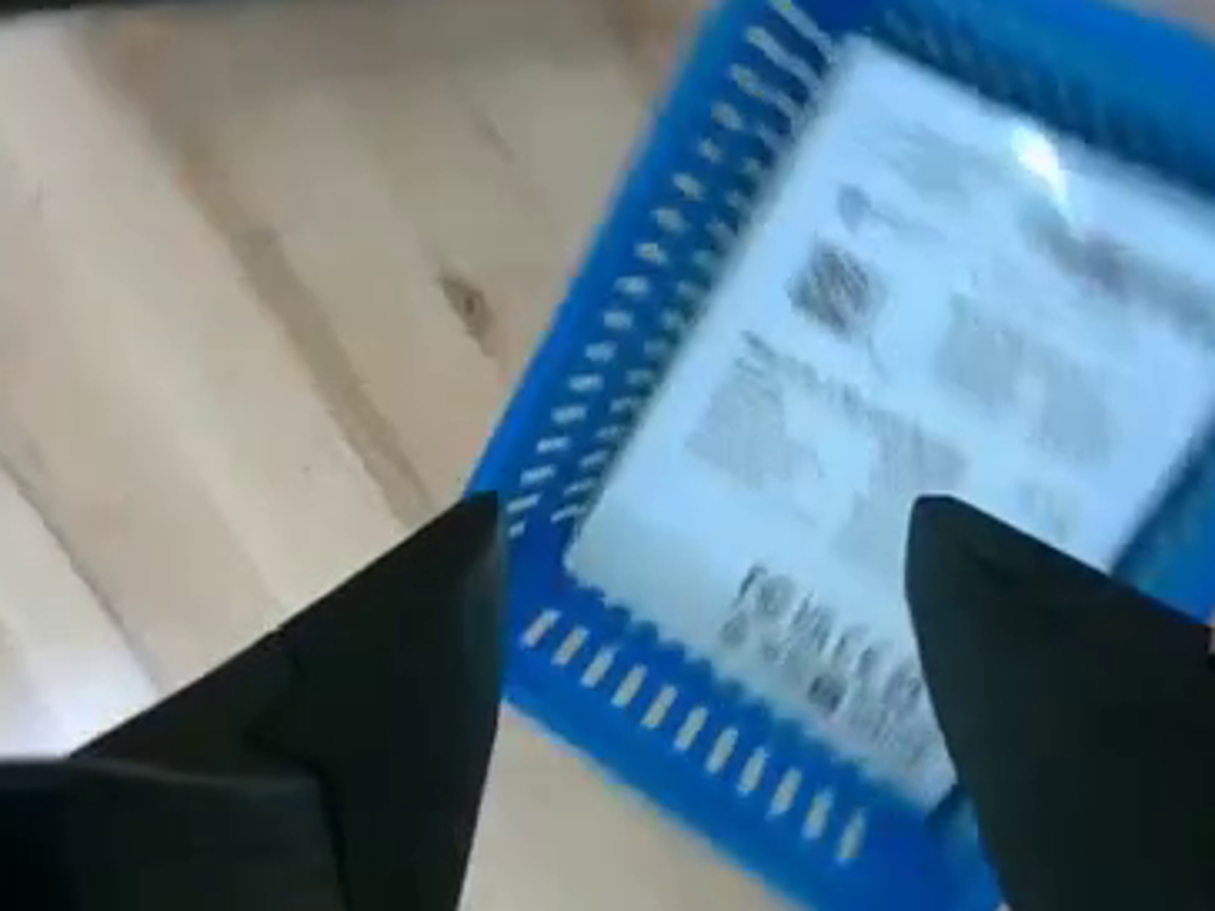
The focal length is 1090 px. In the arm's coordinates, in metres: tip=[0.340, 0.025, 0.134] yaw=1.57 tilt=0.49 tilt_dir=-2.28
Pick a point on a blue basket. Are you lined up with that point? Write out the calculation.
Blue basket: pixel (1003, 345)
Going straight down, the gripper lands at: (865, 440)
Gap right in the picture ≈ 0.024 m
Gap up in the picture ≈ 0.017 m
Picture right, in the arm's axes = (cos(yaw), sin(yaw)) = (cos(1.57), sin(1.57)) = (0.001, 1.000)
Picture up, in the arm's axes = (-sin(yaw), cos(yaw)) = (-1.000, 0.001)
Move = gap right × picture right + gap up × picture up = 0.024 × (0.001, 1.000) + 0.017 × (-1.000, 0.001) = (-0.017, 0.024) m
Goal = tip + move = (0.340, 0.025) + (-0.017, 0.024) = (0.323, 0.049) m
Length of the move = √((-0.017)² + 0.024²) = 0.029 m
Lined up (within 0.02 m)? 0.029 ≥ 0.02, so no
